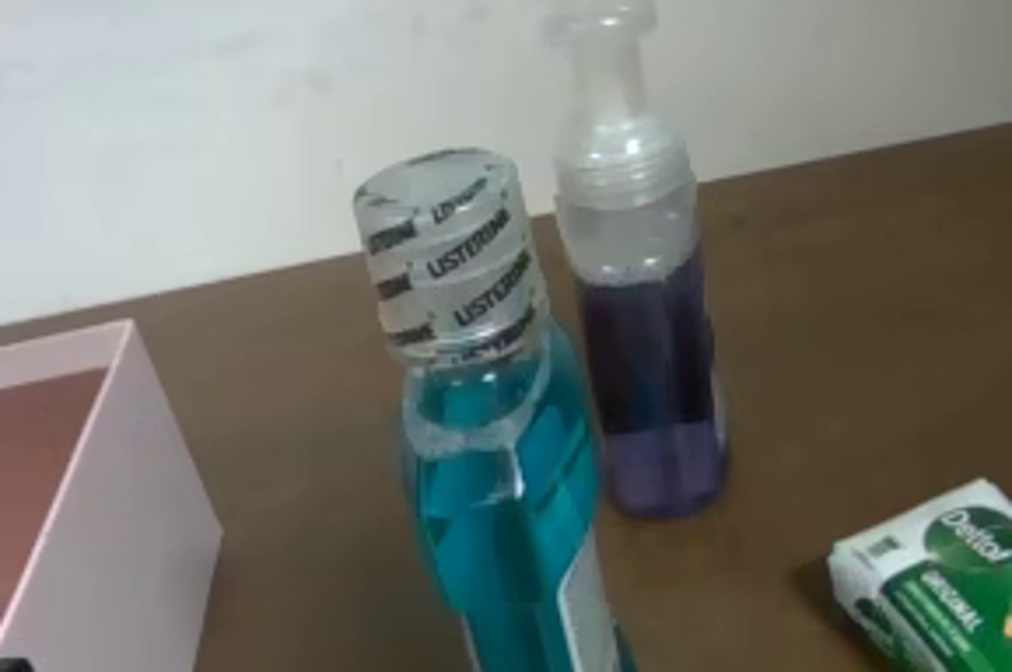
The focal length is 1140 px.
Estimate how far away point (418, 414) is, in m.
0.218
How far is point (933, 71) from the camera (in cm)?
60.7
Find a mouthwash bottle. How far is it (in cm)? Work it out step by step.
Location: (502, 460)
Edges: (425, 546), (594, 514)
Size in pixels = sqrt((594 - 425)^2 + (546 - 514)^2) = 172 px
Actual size ≈ 3.4 cm
Depth = focal length * actual size / size in pixels = 1140 * 3.4 / 172 = 22.5 cm
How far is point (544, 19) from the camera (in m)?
0.580
